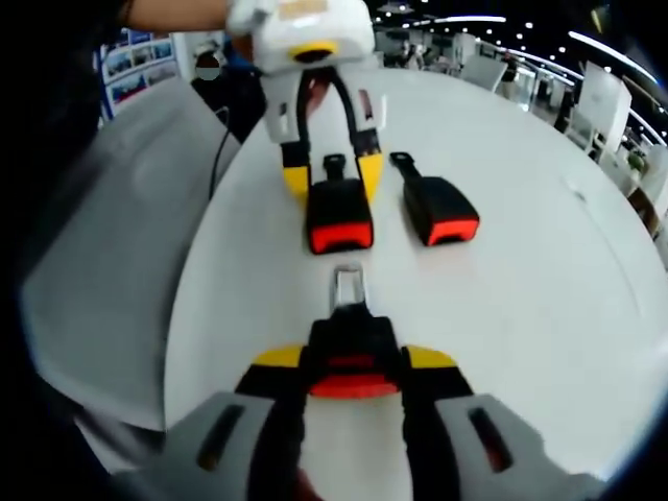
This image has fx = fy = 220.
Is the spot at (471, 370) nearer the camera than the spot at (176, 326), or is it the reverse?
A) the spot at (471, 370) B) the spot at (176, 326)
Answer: A
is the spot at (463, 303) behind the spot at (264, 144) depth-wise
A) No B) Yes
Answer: A
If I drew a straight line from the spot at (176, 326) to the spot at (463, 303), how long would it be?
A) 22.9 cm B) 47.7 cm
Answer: A
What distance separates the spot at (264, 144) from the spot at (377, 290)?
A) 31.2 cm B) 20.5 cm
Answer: A
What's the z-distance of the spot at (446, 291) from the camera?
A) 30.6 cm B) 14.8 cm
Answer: B
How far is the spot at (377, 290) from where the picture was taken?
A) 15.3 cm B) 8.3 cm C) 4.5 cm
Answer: A
